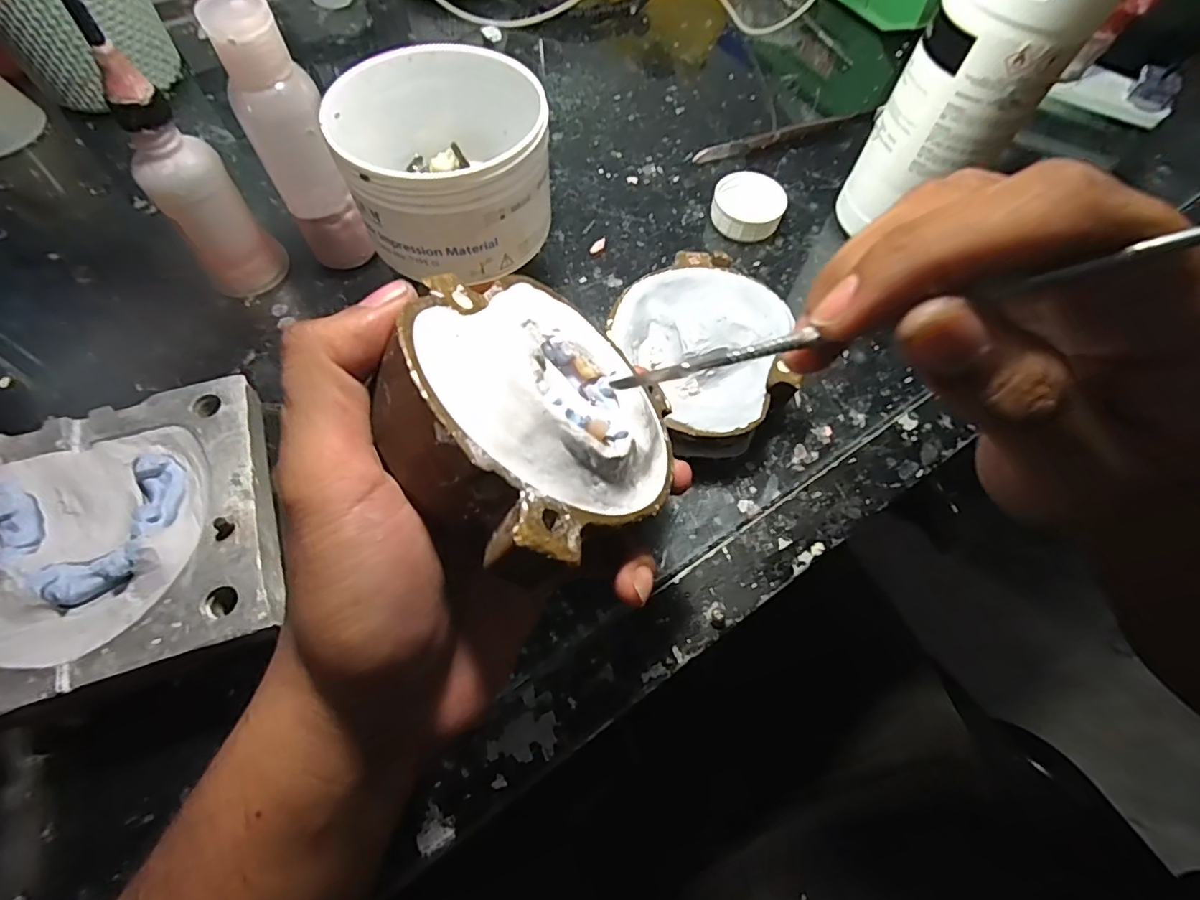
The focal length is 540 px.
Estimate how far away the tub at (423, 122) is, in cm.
24.9
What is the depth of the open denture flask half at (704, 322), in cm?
28.5
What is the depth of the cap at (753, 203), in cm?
34.8
